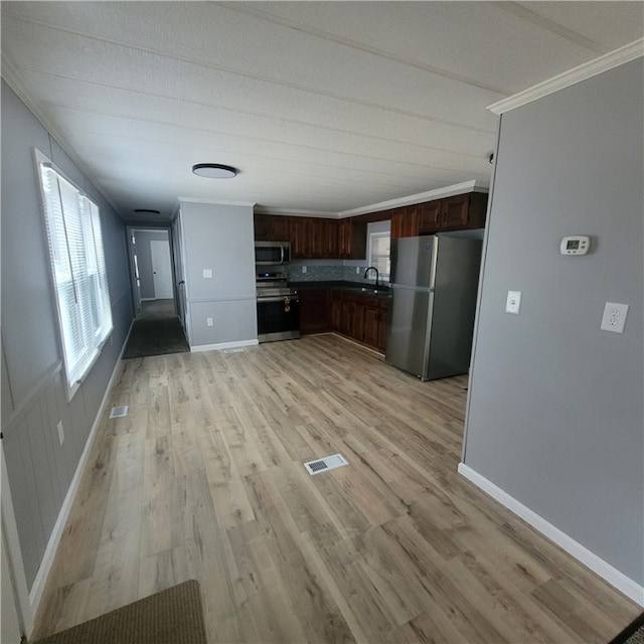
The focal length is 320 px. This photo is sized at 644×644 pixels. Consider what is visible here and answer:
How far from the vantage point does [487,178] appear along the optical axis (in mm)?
3311

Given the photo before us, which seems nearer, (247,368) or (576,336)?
(576,336)

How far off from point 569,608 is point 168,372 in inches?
161

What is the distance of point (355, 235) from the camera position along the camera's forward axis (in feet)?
19.3

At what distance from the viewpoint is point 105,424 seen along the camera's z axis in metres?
2.85

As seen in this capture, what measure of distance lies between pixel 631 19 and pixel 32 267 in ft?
8.66

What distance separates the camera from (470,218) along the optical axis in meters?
3.63

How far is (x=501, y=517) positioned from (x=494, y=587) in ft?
1.55

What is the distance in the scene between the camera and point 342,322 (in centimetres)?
582

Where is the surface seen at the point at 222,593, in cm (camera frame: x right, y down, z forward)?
(-44, 119, 143)

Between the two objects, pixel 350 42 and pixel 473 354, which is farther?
pixel 473 354

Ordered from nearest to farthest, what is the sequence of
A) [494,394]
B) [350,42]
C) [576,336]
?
1. [350,42]
2. [576,336]
3. [494,394]

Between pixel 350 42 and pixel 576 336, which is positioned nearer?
pixel 350 42

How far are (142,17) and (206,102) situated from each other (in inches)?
23.5

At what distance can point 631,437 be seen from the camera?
4.53ft

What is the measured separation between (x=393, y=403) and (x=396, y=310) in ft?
4.36

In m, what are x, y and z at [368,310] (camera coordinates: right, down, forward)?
(0.73, -0.18, 5.07)

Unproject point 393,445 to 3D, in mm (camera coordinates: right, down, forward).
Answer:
(567, 972, 2562)

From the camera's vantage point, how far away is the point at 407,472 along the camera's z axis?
2.24 m

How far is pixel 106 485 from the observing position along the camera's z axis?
2.10 meters

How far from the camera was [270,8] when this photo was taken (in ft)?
3.44

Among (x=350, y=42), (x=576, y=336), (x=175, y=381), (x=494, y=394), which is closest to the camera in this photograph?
(x=350, y=42)

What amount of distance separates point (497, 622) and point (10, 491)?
1.98 meters
